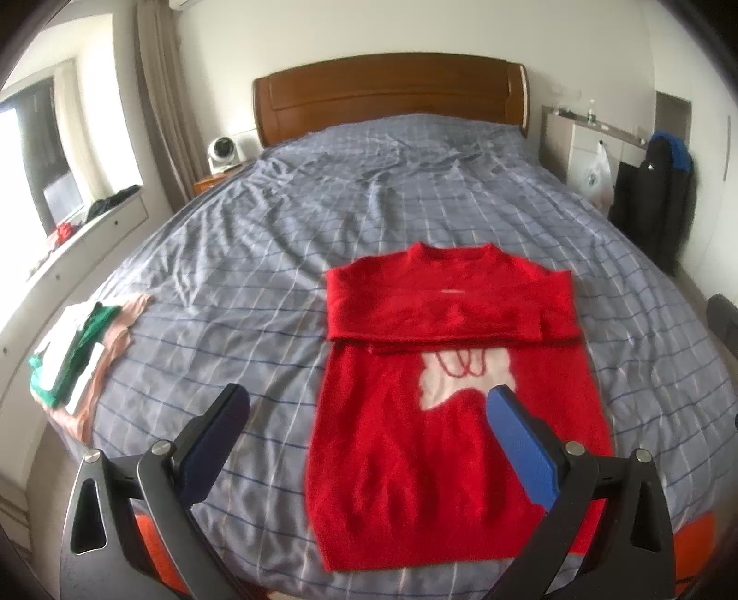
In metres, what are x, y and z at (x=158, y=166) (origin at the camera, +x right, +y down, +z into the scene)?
(-1.701, -1.152, 1.655)

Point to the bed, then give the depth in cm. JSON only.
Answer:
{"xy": [286, 240], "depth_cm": 60.5}

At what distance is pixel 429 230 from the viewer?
59.1 centimetres

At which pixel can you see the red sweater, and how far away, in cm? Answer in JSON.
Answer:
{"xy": [415, 462], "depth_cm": 24.7}

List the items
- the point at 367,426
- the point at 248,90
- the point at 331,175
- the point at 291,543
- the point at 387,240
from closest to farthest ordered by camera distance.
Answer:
1. the point at 291,543
2. the point at 367,426
3. the point at 387,240
4. the point at 331,175
5. the point at 248,90

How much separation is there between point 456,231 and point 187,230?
75.7 centimetres

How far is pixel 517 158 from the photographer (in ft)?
3.506

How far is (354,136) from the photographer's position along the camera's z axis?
1.320m

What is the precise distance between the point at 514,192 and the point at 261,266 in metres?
0.757

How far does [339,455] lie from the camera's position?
26.3 centimetres

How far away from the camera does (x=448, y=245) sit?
53.7 cm

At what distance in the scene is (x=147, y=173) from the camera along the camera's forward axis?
1.565 meters

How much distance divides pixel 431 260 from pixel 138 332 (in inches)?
22.84

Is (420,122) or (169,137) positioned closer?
(420,122)

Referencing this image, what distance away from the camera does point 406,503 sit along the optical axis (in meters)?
0.218

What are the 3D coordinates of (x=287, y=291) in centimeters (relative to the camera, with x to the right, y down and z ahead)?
(-13.5, -2.6, 47.1)

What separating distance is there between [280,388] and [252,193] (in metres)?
0.851

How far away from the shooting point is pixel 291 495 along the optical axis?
23.3 cm
